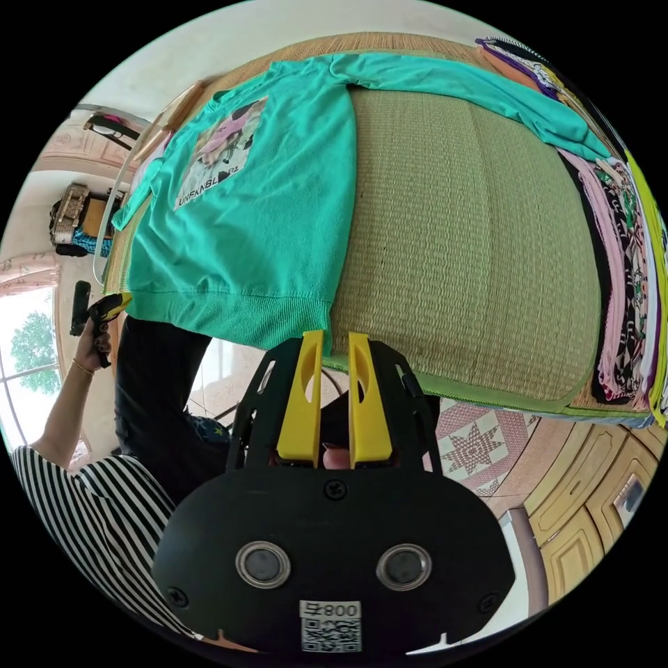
Prompt: What distance is the point at (456,454) from the camera at?
Response: About 80.0 cm.

Prompt: What distance is the point at (454,461) from the camera at?
Response: About 80.7 cm.

Prompt: What distance is the point at (488,276) from the camera at?
Response: About 17.3 cm.

Prompt: What distance is the point at (351,323) from the camera at?
Response: About 22.2 cm.

Prompt: What distance is the point at (369,245) from the camera at?
Response: About 21.2 cm.

